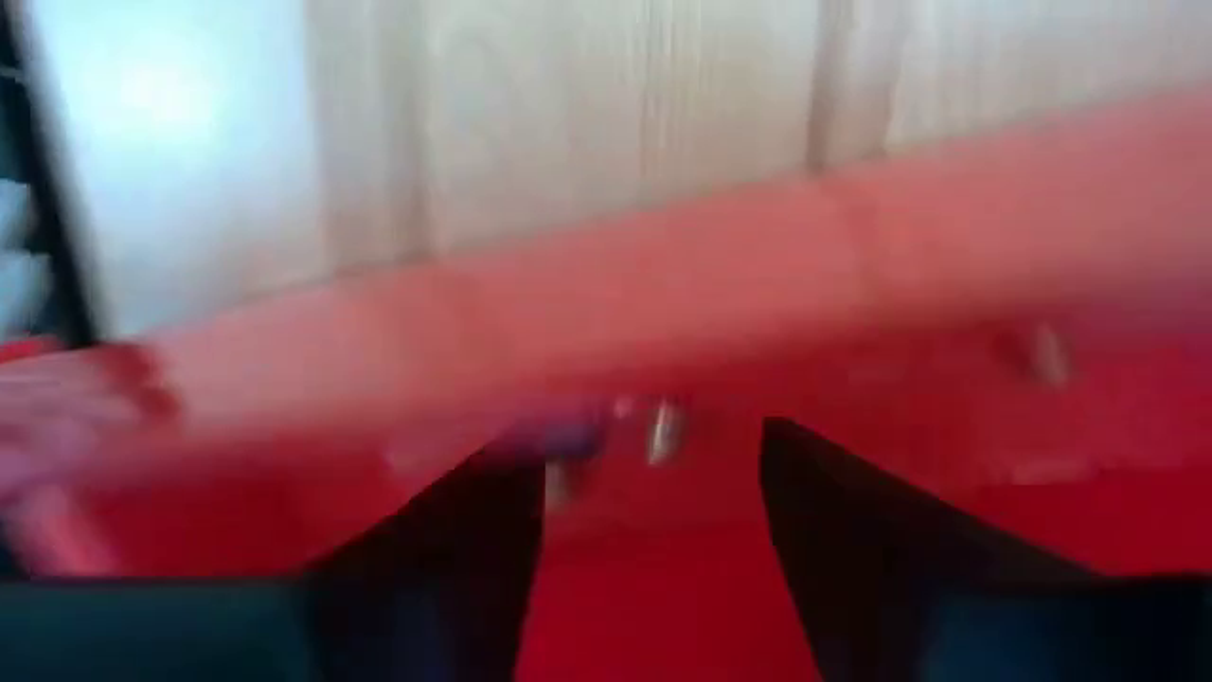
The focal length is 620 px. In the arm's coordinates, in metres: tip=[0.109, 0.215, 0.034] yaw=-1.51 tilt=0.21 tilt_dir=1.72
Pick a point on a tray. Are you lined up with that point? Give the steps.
Tray: pixel (758, 285)
Spot straight below the gripper: (679, 367)
Gap right in the picture ≈ 0.016 m
Gap up in the picture ≈ 0.020 m
Picture right, in the arm's axes = (cos(yaw), sin(yaw)) = (cos(-1.51), sin(-1.51)) = (0.061, -0.998)
Picture up, in the arm's axes = (-sin(yaw), cos(yaw)) = (0.998, 0.061)
Move = gap right · picture right + gap up · picture up = 0.016 · (0.061, -0.998) + 0.020 · (0.998, 0.061) = (0.021, -0.015) m
Target = tip + move = (0.109, 0.215) + (0.021, -0.015) = (0.130, 0.200) m
Distance to move = √(0.021² + (-0.015)²) = 0.026 m
Lined up (within 0.02 m)? 0.026 ≥ 0.02, so no
